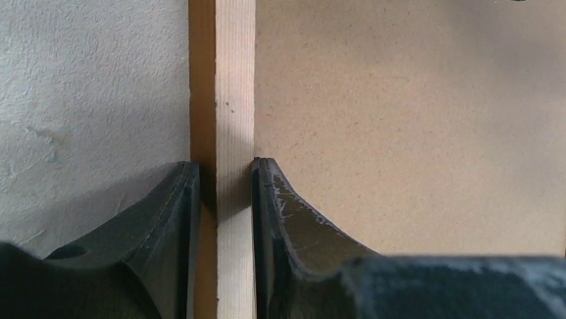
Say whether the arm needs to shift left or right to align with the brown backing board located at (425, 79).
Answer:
right
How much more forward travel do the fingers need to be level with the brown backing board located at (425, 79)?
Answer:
6.3 cm
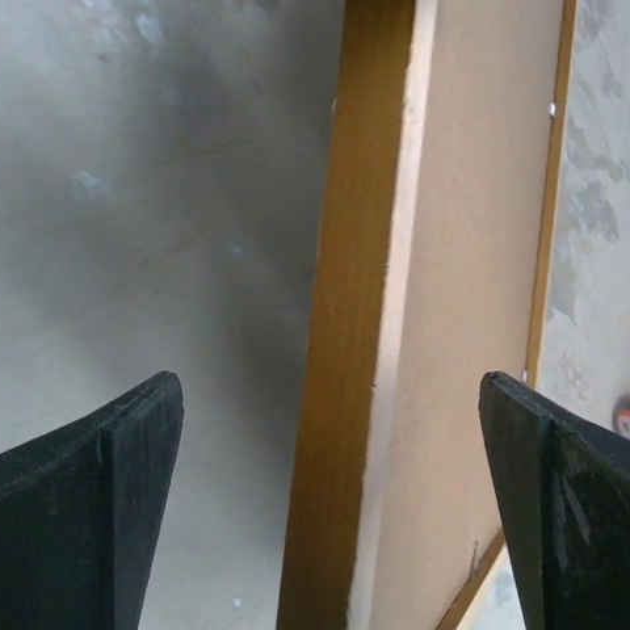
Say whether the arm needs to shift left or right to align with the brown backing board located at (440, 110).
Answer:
right
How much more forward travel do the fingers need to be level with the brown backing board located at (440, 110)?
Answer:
9.6 cm
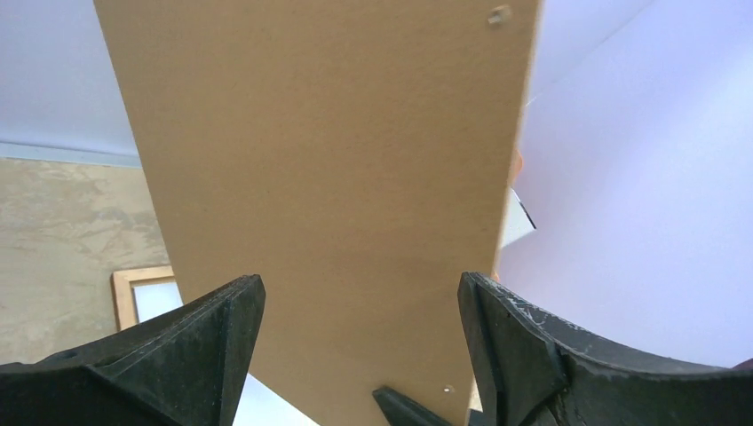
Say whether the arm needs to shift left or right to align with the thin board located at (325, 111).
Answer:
left
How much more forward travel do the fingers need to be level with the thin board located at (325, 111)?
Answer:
7.2 cm
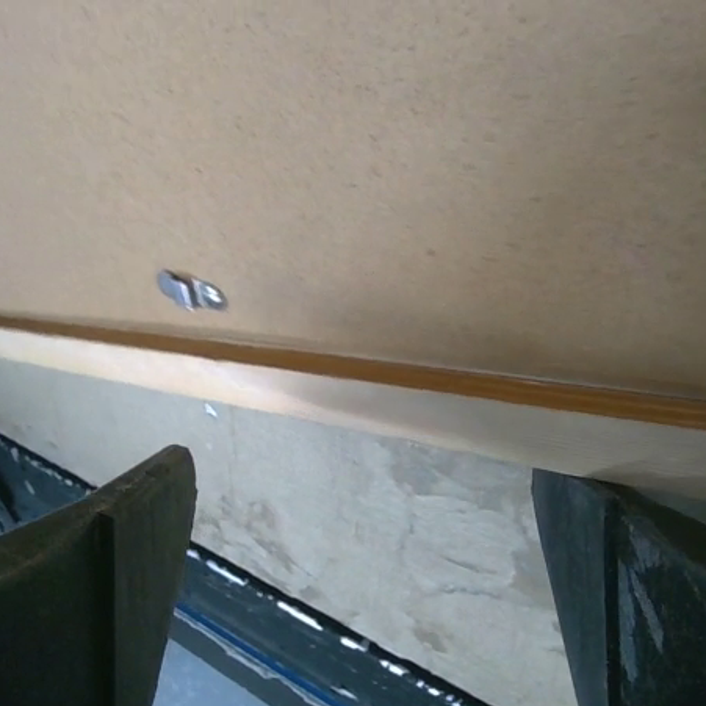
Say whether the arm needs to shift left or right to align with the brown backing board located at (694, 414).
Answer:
right
